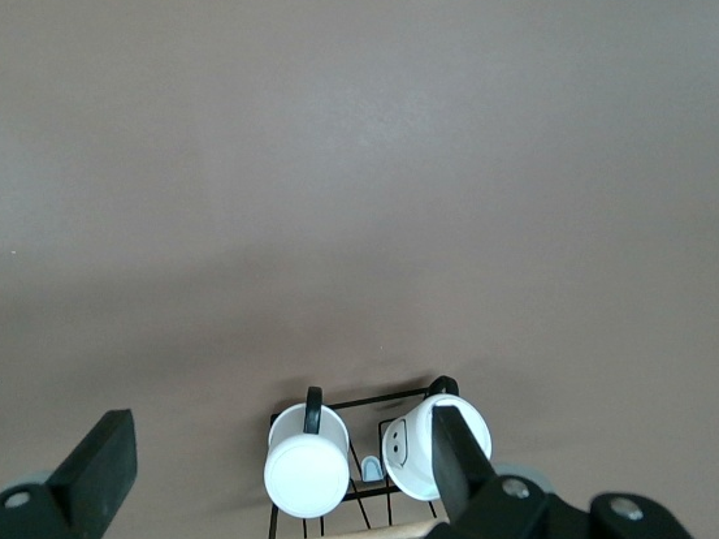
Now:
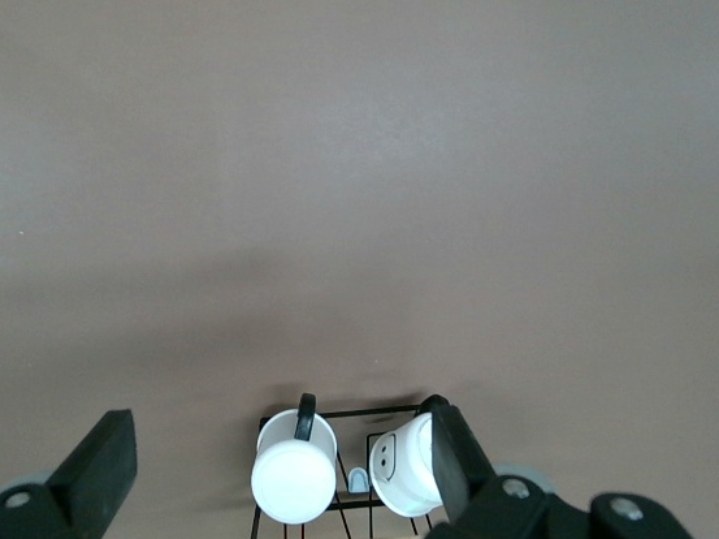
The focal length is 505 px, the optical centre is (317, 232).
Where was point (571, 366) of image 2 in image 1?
[578, 335]
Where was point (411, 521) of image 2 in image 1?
[429, 504]
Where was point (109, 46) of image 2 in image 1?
[82, 56]
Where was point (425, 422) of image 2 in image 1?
[433, 404]
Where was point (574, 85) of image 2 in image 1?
[555, 50]
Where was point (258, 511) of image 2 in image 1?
[274, 508]
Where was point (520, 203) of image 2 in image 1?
[512, 175]
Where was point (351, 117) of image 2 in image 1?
[332, 105]
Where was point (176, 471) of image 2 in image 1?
[191, 476]
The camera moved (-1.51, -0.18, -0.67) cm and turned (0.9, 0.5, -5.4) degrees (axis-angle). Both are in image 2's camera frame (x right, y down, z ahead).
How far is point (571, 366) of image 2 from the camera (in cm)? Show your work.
Match in image 1: (578, 335)
Lens distortion: small
Without the rotation = (578, 335) rotated by (-0.9, -0.5, 5.4) degrees = (562, 367)
Shift in x = 562 − 571 = -9 px, too small to triangulate
Estimated depth ≈ 66.2 cm
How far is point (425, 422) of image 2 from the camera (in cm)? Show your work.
Match in image 1: (433, 404)
Lens distortion: small
Without the rotation = (433, 404) rotated by (-0.9, -0.5, 5.4) degrees = (412, 423)
Shift in x = 412 − 425 = -13 px
Pixels from centre = 412 − 317 = 95 px
Depth = (focal length × move right − pixels from centre × move ahead) ÷ shift = (505 × (-1.51) − 95 × (-0.67)) ÷ (-13) = (-762.55 − (-63.65)) ÷ (-13) = -698.9 ÷ (-13) = 53.8 cm
